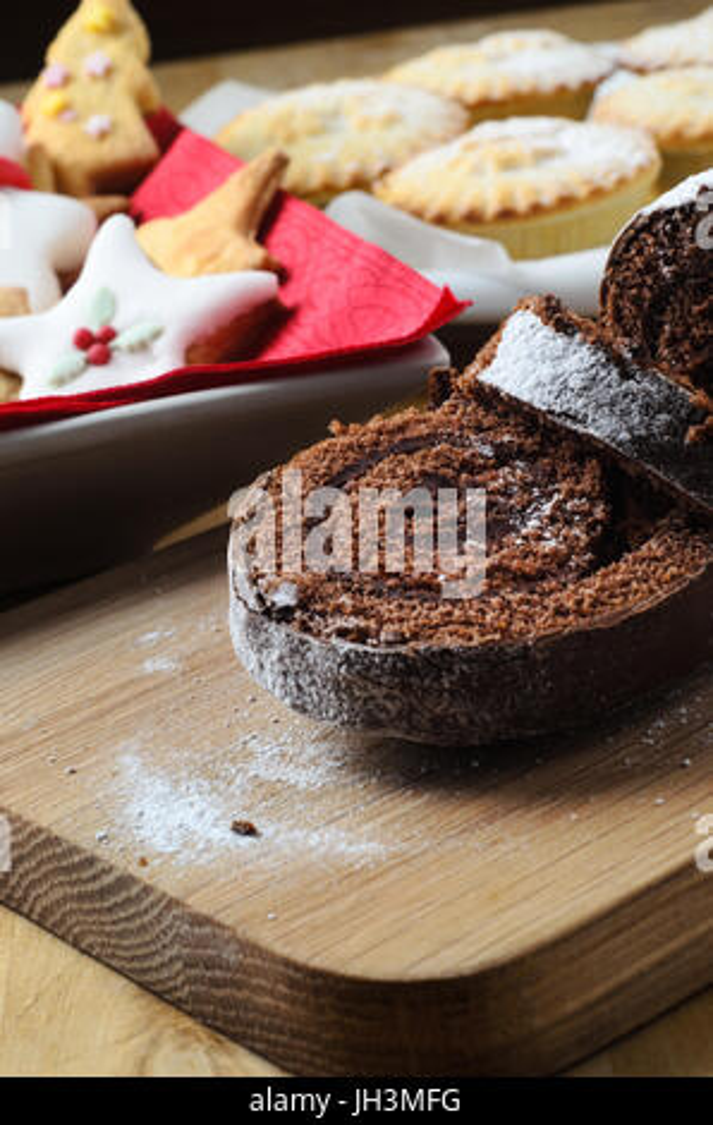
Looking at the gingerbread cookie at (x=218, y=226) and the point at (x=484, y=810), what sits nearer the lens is the point at (x=484, y=810).
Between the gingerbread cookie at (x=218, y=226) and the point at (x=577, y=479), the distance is 0.15m.
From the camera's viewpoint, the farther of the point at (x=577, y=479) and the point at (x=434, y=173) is the point at (x=434, y=173).
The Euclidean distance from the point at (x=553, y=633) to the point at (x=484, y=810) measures 0.03m.
